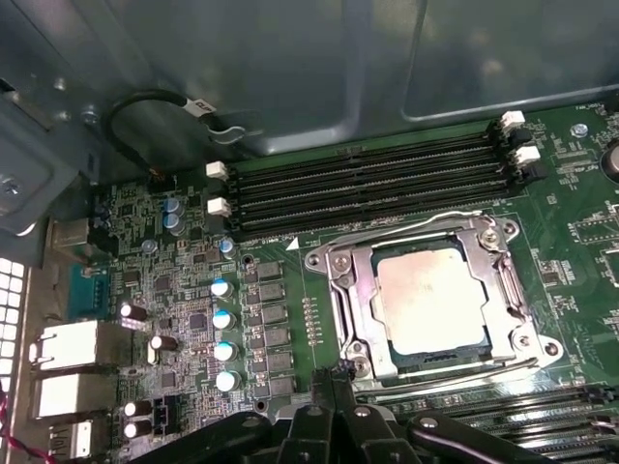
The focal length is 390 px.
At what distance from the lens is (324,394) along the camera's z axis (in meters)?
0.13

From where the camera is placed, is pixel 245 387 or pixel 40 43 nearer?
pixel 40 43

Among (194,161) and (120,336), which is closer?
(120,336)

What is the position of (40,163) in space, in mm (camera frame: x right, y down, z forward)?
(-100, -27, 141)

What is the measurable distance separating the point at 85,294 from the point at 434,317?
6.39 inches

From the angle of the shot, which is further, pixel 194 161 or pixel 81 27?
pixel 194 161

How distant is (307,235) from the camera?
0.625ft

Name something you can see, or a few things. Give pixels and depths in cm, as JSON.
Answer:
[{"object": "dull silver metal-framed socket", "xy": [350, 291], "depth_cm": 17.4}, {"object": "pale silvery-white square cpu", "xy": [430, 299], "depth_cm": 16.7}]

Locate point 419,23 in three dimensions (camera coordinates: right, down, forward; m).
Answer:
(0.042, -0.082, 0.145)

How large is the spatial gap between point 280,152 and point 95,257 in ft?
0.36

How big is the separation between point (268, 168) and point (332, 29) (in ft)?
0.26

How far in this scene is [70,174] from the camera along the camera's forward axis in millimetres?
155

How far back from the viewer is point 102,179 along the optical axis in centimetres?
20.6

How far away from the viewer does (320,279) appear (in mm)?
182

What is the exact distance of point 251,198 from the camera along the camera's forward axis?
195mm

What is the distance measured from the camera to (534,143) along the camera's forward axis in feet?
0.65

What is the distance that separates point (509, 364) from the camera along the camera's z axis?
159mm

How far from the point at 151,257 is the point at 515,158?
0.18 m
